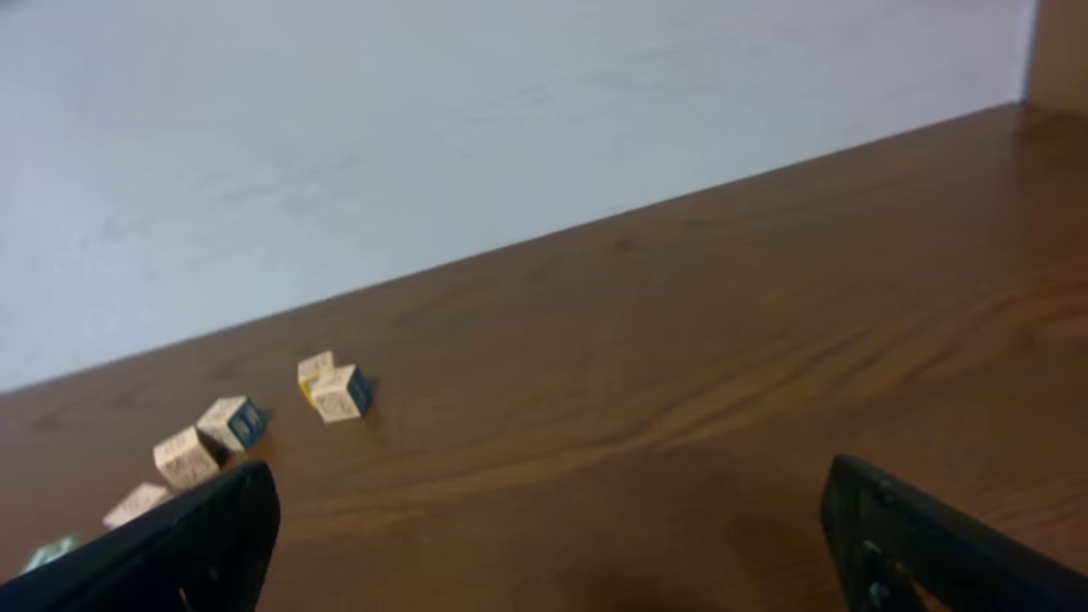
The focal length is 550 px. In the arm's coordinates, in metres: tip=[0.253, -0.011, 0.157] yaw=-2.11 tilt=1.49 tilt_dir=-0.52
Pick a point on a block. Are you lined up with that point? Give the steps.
Block: at (232, 422)
Where the gripper would land if lowered straight down: below the picture
Offset right in the picture ≈ -0.282 m
Offset up in the picture ≈ 0.251 m
Picture right, in the arm's axes = (cos(yaw), sin(yaw)) = (cos(-2.11), sin(-2.11)) = (-0.513, -0.858)
Picture up, in the arm's axes = (-sin(yaw), cos(yaw)) = (0.858, -0.513)
Move = offset right × picture right + offset up × picture up = -0.282 × (-0.513, -0.858) + 0.251 × (0.858, -0.513) = (0.360, 0.113) m
Target = tip + move = (0.253, -0.011) + (0.360, 0.113) = (0.613, 0.102) m
Distance to move = √(0.360² + 0.113²) = 0.377 m
Lined up (within 0.02 m)? 0.377 ≥ 0.02, so no
